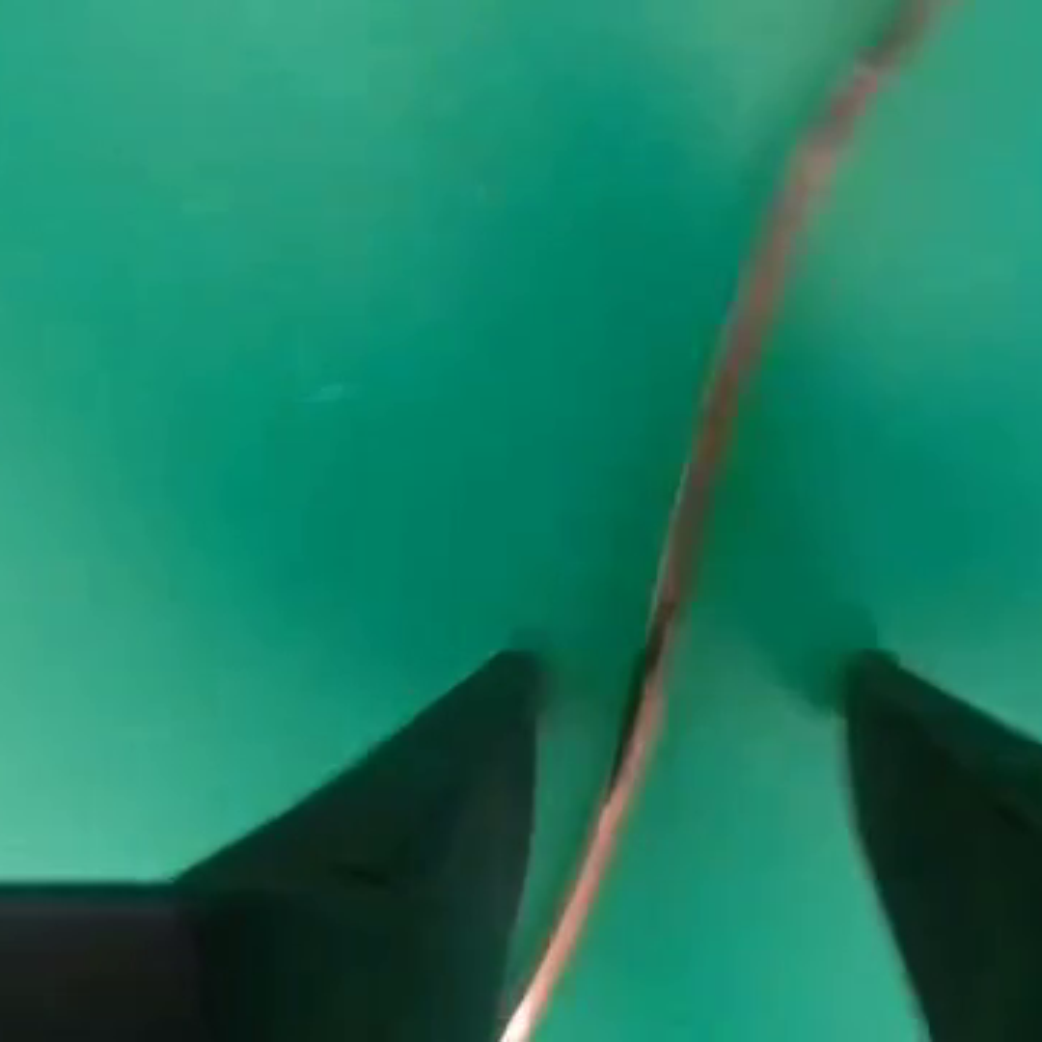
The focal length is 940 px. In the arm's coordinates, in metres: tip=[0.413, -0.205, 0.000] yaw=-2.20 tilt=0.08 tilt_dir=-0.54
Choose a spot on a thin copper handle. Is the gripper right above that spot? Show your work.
Thin copper handle: pixel (687, 522)
Spot straight below the gripper: (692, 681)
Gap right in the image ≈ -0.001 m
Gap up in the image ≈ 0.020 m
Image right, in the arm's axes = (cos(yaw), sin(yaw)) = (cos(-2.20), sin(-2.20)) = (-0.589, -0.808)
Image up, in the arm's axes = (-sin(yaw), cos(yaw)) = (0.808, -0.589)
Move = gap right × image right + gap up × image up = -0.001 × (-0.589, -0.808) + 0.020 × (0.808, -0.589) = (0.017, -0.011) m
Goal = tip + move = (0.413, -0.205) + (0.017, -0.011) = (0.430, -0.216) m
Length of the move = √(0.017² + (-0.011)²) = 0.02025 m
Lined up (within 0.02 m)? 0.02025 ≥ 0.02, so no
